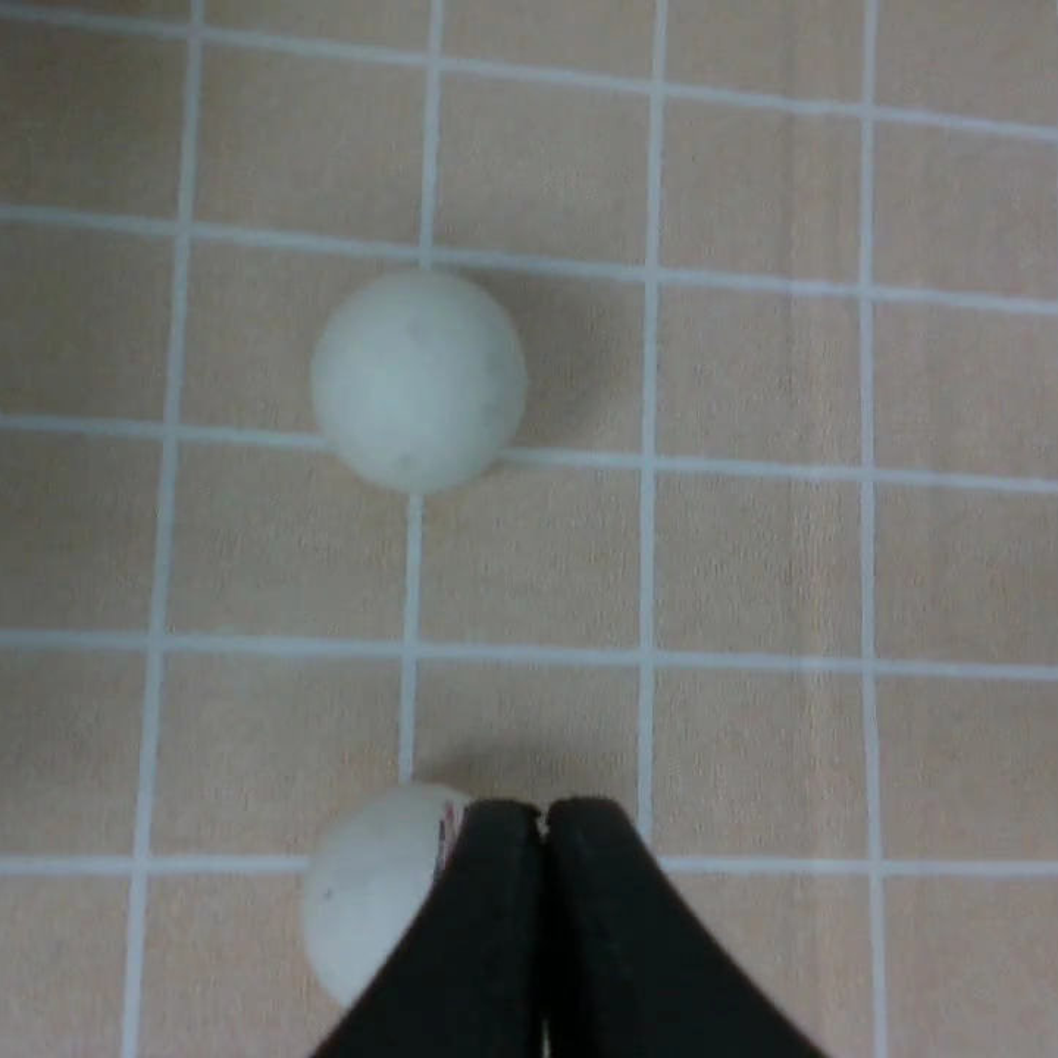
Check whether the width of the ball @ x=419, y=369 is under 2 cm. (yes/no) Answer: no
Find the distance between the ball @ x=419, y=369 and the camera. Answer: about 22.6 cm
